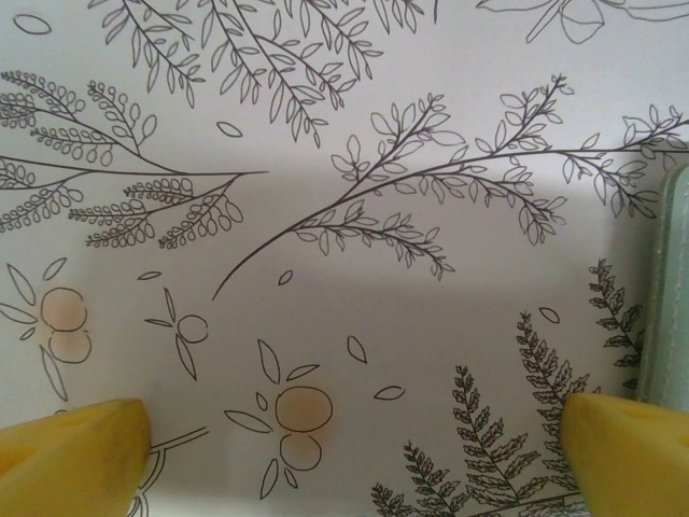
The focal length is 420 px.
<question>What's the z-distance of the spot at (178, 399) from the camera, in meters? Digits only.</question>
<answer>0.094</answer>
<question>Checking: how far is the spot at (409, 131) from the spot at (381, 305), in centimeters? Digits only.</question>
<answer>3.8</answer>
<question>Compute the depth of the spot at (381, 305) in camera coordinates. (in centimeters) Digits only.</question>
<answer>9.2</answer>
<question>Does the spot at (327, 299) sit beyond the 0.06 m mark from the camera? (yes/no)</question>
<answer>Yes.</answer>
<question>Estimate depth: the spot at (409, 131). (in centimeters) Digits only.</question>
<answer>8.9</answer>
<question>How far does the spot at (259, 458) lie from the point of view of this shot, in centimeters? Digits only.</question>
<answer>9.5</answer>
